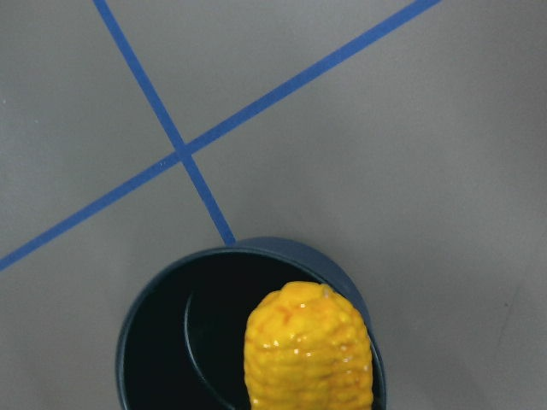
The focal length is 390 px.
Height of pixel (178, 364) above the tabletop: 0.029 metres
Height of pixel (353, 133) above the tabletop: 0.000 metres
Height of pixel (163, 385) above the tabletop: 0.053 metres
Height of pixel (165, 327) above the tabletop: 0.036 metres
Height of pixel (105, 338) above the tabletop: 0.000 metres
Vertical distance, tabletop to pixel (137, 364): 0.073 metres
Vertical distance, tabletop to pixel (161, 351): 0.044 metres
